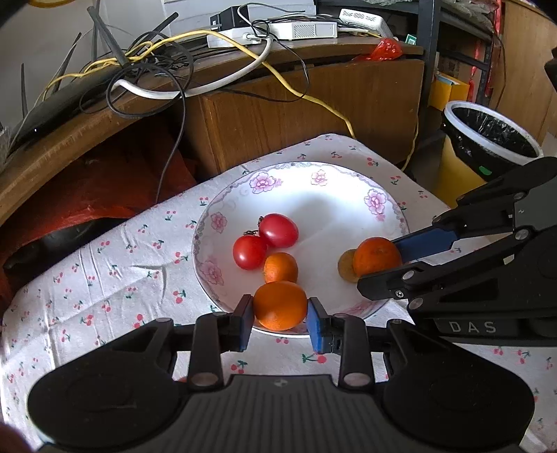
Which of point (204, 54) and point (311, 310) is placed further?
point (204, 54)

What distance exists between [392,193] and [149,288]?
27.3 centimetres

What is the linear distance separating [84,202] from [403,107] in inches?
21.51

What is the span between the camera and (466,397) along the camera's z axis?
0.041 meters

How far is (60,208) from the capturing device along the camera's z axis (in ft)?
0.778

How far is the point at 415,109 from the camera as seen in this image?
434mm

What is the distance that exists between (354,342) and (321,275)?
0.129 meters

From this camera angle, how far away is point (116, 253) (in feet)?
0.790

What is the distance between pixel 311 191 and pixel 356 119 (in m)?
0.199

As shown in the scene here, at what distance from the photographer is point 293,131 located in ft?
1.069

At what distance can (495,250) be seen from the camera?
8.0cm

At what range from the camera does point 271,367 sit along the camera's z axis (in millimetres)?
174

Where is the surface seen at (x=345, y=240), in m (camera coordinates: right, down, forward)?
(0.060, -0.001, 0.231)

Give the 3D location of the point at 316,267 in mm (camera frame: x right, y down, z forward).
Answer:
(31, 22, 217)

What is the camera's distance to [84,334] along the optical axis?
18.7 centimetres

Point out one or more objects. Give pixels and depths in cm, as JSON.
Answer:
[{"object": "floral plate", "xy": [374, 202], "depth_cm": 23.3}]

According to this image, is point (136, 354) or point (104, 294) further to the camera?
point (104, 294)
